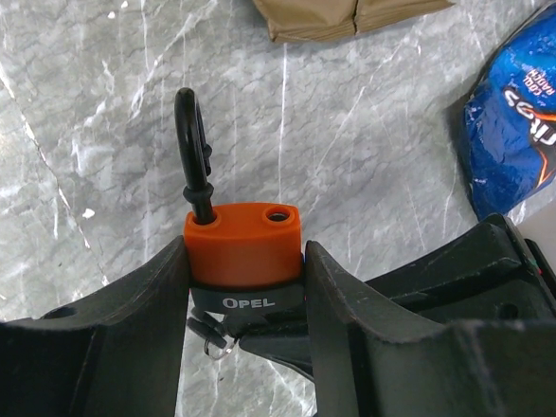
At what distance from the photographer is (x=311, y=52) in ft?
0.973

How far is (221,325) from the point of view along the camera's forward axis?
0.560 ft

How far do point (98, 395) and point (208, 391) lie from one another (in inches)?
9.77

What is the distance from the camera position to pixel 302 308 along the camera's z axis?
0.162 metres

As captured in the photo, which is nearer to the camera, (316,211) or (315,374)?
(315,374)

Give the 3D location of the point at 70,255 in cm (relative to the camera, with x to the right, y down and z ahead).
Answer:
(-12.8, 2.9, 22.3)

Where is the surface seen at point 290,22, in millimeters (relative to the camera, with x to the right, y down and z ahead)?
(8, -114, 225)

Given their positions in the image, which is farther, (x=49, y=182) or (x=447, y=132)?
(x=447, y=132)

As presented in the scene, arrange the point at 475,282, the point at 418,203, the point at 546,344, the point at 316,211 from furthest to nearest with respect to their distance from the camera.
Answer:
the point at 418,203, the point at 316,211, the point at 475,282, the point at 546,344

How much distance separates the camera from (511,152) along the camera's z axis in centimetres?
39.4

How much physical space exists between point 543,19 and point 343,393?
51.8cm

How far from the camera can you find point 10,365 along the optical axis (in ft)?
0.149

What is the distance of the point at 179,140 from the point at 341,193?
23.5 centimetres

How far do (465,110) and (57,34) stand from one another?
1.141 ft

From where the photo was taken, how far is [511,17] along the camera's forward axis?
0.437 meters

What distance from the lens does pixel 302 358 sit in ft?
0.574

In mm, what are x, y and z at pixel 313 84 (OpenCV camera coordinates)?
(29, -101, 302)

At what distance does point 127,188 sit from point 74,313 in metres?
0.174

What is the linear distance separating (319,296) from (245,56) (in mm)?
215

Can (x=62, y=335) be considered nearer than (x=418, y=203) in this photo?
Yes

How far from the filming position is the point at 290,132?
296 mm

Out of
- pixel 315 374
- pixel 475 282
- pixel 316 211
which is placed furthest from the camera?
pixel 316 211

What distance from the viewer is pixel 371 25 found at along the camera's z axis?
28.3 cm
